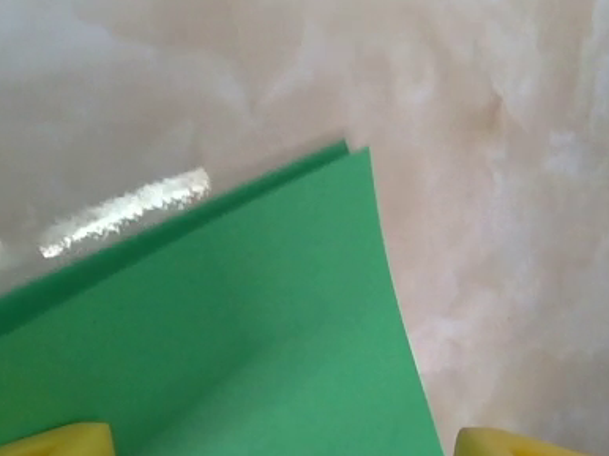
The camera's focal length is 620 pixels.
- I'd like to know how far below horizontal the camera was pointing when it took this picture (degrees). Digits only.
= 52
